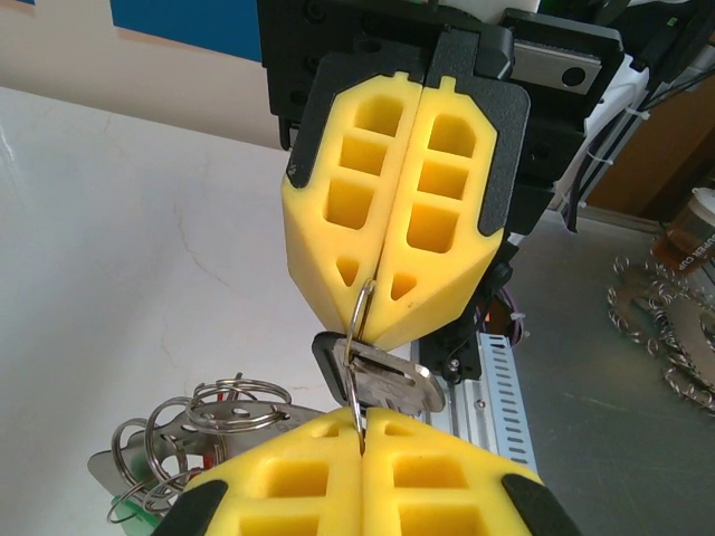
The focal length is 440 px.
Please give distance of pixel (35,474) from pixel (382,190). In millimetres, please. Answer in a sentence.
=> It comes to 405 mm.
which of pixel (263,34) and pixel (212,50) does the camera see from farther away
Tell me briefly.
=> Pixel (212,50), I'd say.
At what distance from the camera does pixel (39,467) appear in millimetres? Answer in a sentence.
=> Its depth is about 349 mm.
Report the point-to-point distance between pixel (39,467) and pixel (263,34). In millimetres, please. Tell me briefly.
=> Around 394 mm, point to point.
Is the distance from the camera to pixel (94,302) greater than the distance to pixel (35,474)?
=> yes
How far back from the lens is pixel (382,190) in millimetres? Answer in a sentence.
=> Pixel (382,190) sits about 96 mm away.
